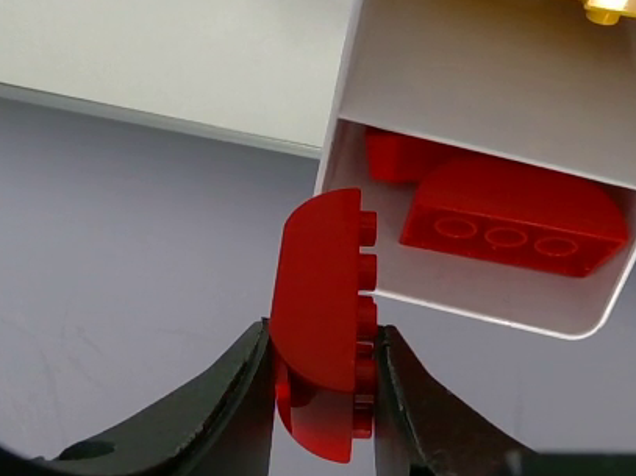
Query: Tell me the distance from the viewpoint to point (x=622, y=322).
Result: 32.7 cm.
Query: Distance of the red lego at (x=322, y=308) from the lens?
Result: 13.7 cm.
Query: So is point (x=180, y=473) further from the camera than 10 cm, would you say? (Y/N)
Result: N.
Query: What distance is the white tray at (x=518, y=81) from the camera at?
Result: 18.9 cm.
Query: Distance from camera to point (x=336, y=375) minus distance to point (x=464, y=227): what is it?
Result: -6.7 cm.
